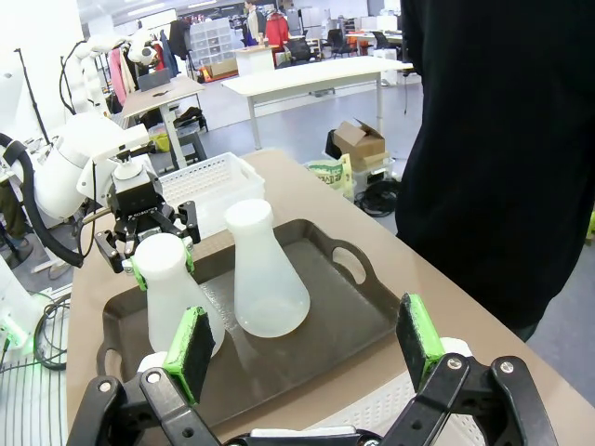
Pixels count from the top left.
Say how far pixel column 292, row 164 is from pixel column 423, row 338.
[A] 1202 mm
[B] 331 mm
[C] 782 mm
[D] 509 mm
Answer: [C]
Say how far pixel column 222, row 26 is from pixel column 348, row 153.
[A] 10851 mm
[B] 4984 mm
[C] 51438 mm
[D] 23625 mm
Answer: [B]
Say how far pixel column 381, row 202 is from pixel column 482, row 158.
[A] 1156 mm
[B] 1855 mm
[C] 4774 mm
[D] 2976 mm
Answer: [B]
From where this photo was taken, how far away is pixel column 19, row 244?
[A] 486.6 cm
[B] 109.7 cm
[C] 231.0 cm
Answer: [C]
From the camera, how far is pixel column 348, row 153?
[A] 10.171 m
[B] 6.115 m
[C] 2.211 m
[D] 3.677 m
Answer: [C]
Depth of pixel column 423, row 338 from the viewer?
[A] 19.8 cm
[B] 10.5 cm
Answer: [B]
